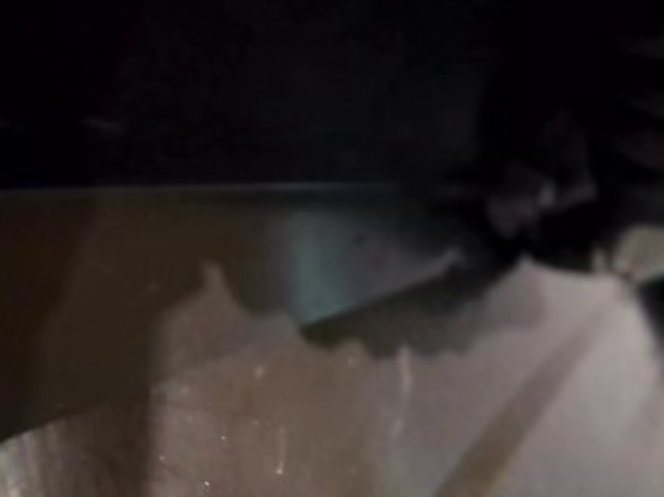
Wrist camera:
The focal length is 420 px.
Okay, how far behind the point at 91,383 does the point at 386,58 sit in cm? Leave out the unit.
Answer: 2
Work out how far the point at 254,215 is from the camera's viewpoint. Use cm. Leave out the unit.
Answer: 7
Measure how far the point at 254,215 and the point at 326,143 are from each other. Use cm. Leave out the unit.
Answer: 2
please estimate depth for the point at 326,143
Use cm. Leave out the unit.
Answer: 8
